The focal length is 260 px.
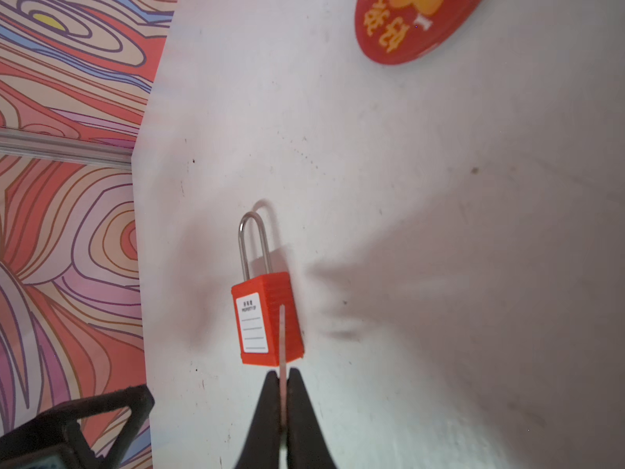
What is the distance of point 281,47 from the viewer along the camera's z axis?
0.16 meters

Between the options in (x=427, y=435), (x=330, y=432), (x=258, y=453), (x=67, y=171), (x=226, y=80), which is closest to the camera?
(x=258, y=453)

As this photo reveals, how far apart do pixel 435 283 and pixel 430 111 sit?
0.187ft

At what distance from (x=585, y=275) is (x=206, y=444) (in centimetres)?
31.1

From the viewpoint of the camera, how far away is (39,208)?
0.46 m

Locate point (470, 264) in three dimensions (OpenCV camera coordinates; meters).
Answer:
(0.050, 0.009, 0.092)

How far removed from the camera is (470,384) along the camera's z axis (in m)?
0.09

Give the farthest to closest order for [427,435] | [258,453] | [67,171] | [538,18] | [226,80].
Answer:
[67,171] → [226,80] → [427,435] → [538,18] → [258,453]

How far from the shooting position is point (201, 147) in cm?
24.9

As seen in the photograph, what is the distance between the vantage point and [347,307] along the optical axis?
12.6 centimetres

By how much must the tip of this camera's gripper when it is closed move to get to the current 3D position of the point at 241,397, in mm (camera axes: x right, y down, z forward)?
(-42, 68, 105)

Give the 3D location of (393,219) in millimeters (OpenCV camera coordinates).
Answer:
(31, -6, 109)

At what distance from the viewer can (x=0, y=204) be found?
419 millimetres

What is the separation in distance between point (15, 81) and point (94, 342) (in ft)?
1.47

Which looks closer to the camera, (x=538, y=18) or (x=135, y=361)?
(x=538, y=18)

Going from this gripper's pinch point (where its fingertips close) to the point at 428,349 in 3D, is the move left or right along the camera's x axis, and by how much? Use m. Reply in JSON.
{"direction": "right", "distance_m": 0.055}

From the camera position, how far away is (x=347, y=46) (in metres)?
0.12

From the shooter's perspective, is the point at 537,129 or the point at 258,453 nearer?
the point at 258,453

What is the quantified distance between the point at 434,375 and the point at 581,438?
3.4 centimetres

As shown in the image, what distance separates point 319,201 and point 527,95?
8.2cm

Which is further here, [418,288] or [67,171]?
[67,171]

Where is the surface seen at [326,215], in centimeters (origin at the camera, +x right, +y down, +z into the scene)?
(0.6, -0.9, 13.5)

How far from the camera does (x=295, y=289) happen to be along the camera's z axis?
0.15 meters

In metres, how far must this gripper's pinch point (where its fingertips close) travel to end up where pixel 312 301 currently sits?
0.05

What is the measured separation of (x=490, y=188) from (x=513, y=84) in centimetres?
2.8

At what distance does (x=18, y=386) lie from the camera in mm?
385

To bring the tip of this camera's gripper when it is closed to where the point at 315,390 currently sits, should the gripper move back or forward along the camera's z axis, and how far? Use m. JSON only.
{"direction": "forward", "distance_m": 0.048}
